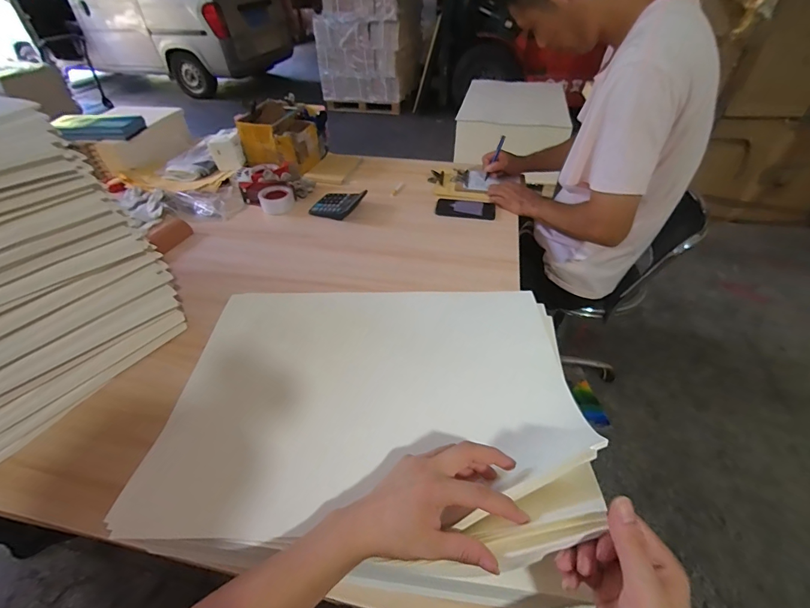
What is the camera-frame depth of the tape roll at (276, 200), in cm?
107.8
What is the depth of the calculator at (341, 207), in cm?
105.3
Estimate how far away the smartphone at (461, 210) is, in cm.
104.9
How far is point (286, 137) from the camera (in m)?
1.176
